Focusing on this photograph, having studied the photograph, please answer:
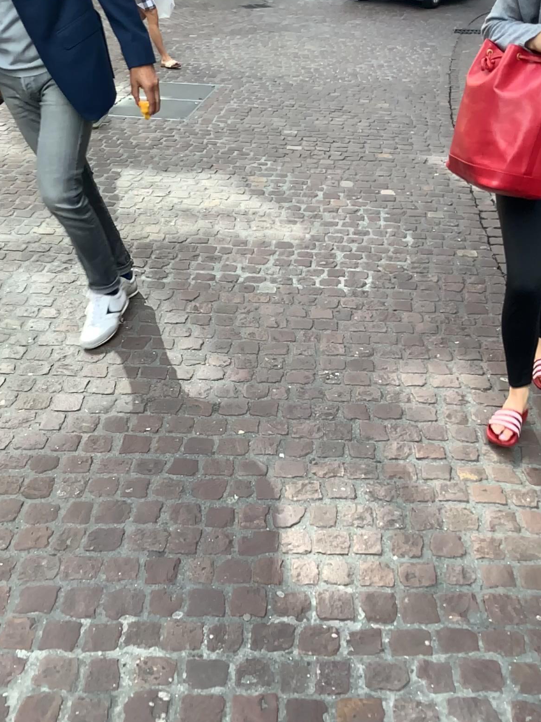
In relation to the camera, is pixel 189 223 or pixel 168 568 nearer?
pixel 168 568

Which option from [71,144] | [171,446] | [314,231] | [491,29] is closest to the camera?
[491,29]

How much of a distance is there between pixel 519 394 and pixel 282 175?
8.76 ft

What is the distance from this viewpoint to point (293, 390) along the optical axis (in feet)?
8.42

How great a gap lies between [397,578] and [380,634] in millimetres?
181

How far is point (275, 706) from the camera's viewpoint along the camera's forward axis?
1.54 metres

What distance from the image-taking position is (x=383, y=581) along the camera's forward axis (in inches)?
72.1

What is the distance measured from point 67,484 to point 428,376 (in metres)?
1.30

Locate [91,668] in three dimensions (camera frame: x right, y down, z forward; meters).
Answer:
(-0.40, 0.68, 1.62)

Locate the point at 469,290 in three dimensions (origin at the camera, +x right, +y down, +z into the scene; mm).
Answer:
(886, -314, 3256)

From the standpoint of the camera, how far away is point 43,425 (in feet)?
7.82

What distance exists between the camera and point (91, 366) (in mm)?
2692

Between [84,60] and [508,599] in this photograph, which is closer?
[508,599]

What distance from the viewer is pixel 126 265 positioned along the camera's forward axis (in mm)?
3030

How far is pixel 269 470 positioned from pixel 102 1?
153cm

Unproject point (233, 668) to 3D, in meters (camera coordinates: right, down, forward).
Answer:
(-0.08, 0.68, 1.62)

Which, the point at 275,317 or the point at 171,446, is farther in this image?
the point at 275,317

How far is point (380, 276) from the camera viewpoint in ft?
11.1

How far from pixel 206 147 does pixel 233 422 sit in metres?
3.10

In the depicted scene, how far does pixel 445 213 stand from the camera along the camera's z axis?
404cm

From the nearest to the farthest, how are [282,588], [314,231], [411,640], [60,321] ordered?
[411,640]
[282,588]
[60,321]
[314,231]

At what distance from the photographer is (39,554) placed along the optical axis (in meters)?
1.91

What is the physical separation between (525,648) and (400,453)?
0.73 m
